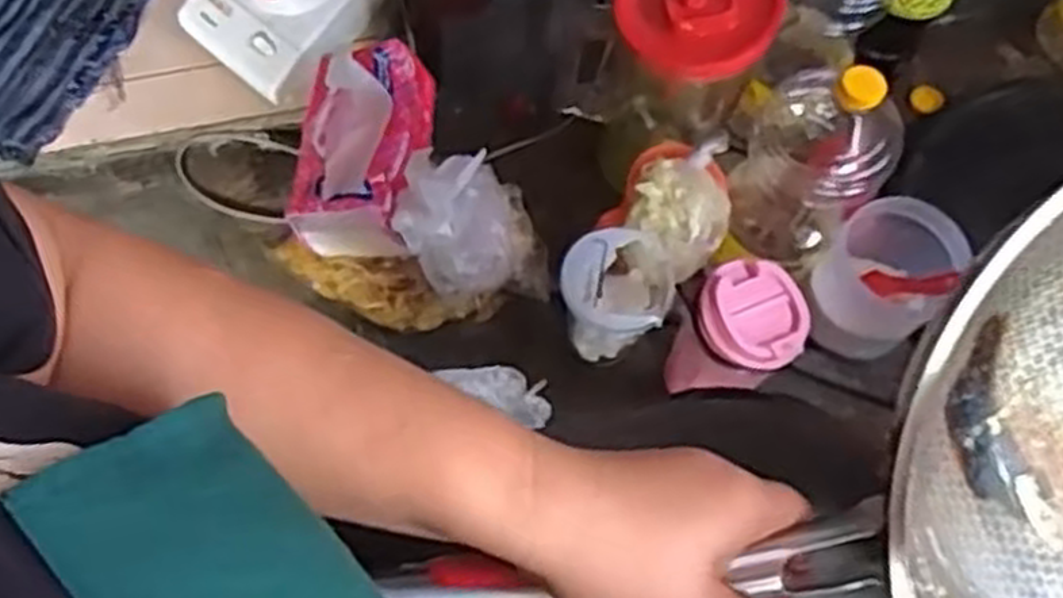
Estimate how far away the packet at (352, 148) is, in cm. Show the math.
Opposite edges: (386, 39), (342, 259)
Real size ≈ 19.6 cm
Apparent size = √((386 − 342)² + (259 − 39)²) = 224 px
Focal length ≈ 1030 px
Distance from the camera = focal length × real size ÷ apparent size = 1030 × 19.6 ÷ 224 = 90.1 cm
